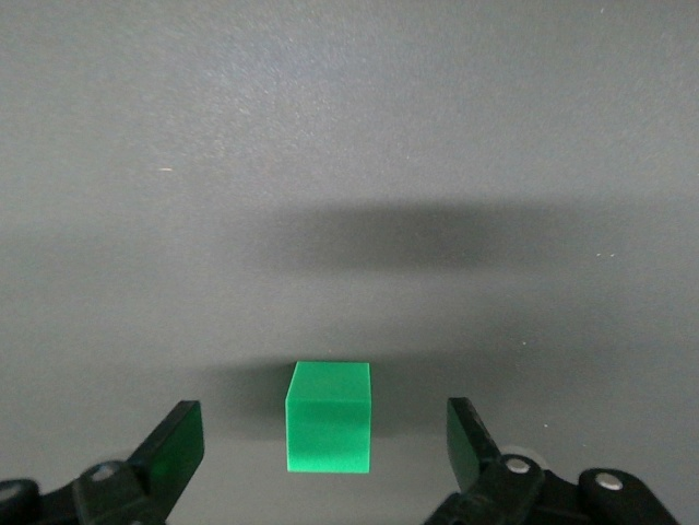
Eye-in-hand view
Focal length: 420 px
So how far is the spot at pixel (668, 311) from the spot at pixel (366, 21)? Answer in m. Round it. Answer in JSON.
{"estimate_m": 0.19}
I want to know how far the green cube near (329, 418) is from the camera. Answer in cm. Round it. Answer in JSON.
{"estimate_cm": 17}
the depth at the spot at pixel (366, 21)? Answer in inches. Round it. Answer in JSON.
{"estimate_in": 7}
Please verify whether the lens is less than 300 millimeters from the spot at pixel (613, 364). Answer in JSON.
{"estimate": true}
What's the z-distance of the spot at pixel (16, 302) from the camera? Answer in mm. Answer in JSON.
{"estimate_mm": 198}
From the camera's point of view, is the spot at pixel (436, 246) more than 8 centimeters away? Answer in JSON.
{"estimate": true}
